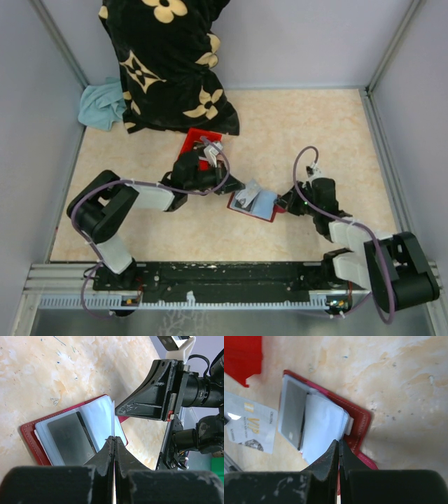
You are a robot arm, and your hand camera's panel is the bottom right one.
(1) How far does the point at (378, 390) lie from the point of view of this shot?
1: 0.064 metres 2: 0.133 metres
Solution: 2: 0.133 metres
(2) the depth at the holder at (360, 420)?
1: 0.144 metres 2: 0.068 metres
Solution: 1: 0.144 metres
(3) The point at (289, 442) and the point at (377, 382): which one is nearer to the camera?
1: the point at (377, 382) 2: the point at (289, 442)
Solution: 1: the point at (377, 382)
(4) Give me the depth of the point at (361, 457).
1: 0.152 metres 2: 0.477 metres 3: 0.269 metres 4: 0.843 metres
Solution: 1: 0.152 metres
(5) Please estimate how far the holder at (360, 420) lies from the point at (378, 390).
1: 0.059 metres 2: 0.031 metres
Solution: 2: 0.031 metres
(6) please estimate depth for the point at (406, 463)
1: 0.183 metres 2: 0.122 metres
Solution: 2: 0.122 metres
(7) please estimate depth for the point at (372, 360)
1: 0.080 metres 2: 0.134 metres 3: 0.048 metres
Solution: 2: 0.134 metres
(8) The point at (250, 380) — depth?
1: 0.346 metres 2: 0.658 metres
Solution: 1: 0.346 metres
